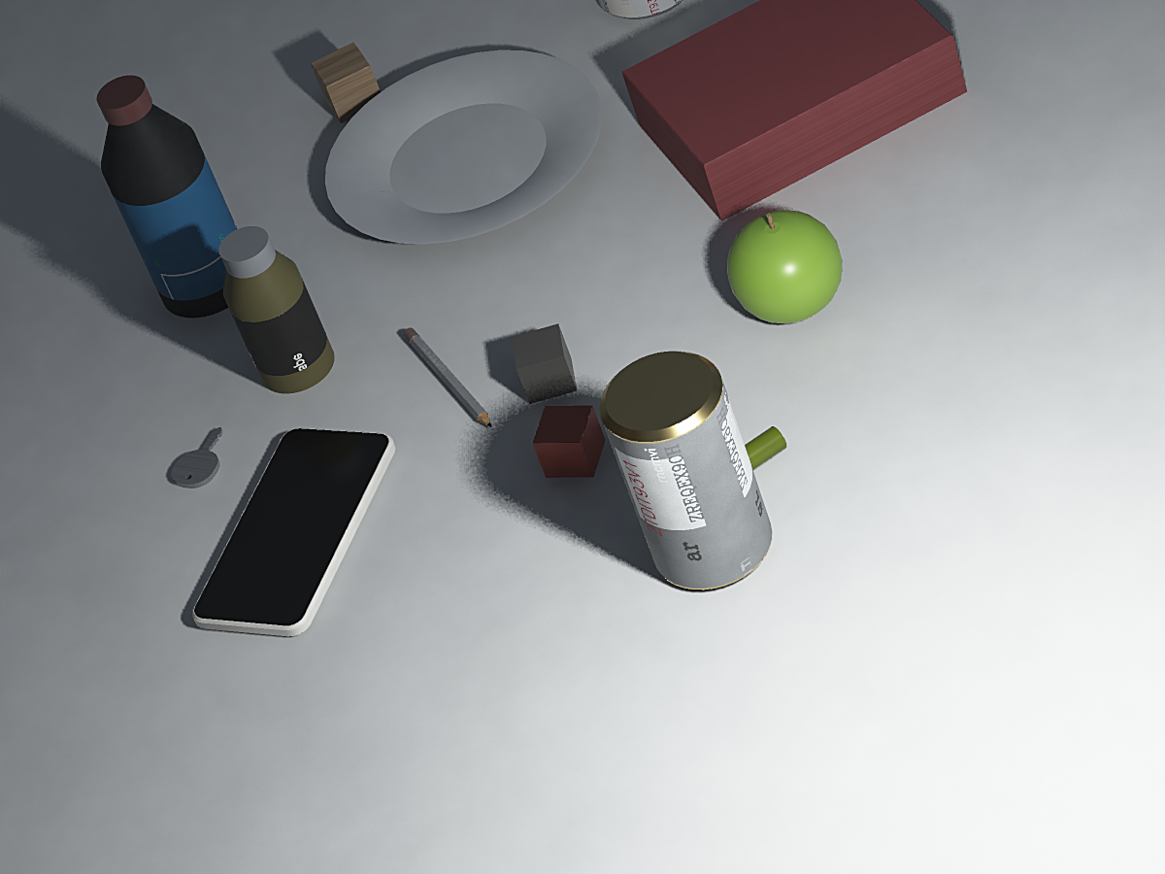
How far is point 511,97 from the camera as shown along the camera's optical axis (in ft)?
7.593

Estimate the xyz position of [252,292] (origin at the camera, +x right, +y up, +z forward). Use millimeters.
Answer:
(-190, 83, 2131)

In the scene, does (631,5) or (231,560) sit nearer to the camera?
(231,560)

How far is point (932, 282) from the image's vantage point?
6.897 feet

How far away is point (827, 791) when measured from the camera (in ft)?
6.097

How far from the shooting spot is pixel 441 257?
2232 millimetres

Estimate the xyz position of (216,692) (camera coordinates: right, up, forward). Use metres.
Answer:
(-0.200, -0.140, 2.022)

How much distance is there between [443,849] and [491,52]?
24.85 inches

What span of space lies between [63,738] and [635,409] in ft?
1.241

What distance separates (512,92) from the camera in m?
2.315

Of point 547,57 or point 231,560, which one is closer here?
point 231,560

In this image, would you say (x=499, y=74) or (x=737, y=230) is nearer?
(x=737, y=230)

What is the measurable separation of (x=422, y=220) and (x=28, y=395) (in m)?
0.261

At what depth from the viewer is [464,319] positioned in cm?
218.7

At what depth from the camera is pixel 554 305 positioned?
2174 millimetres

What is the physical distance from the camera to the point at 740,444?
1.937m

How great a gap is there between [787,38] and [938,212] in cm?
15.7
